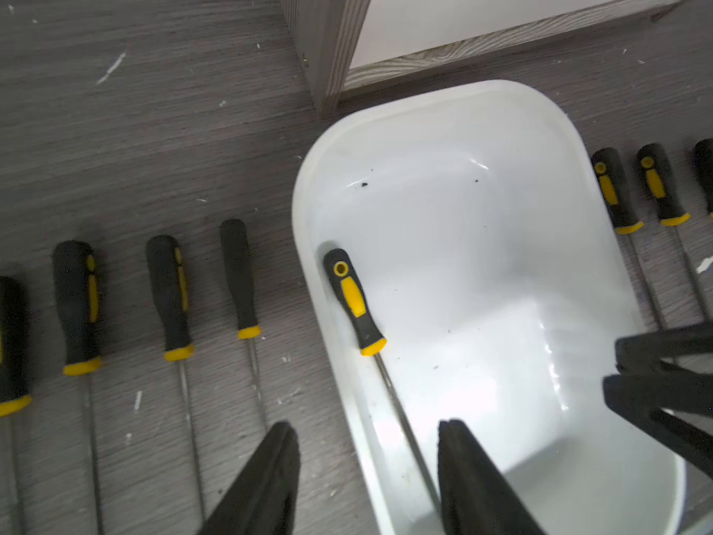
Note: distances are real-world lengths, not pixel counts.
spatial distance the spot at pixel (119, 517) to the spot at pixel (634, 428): 281 mm.
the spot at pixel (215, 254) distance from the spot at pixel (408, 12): 158 mm.
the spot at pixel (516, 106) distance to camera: 182 mm.
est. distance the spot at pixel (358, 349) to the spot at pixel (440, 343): 53 mm.
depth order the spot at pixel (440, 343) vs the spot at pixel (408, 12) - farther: The spot at pixel (440, 343).
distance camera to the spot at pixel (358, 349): 211 mm.
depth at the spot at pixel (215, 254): 204 mm.
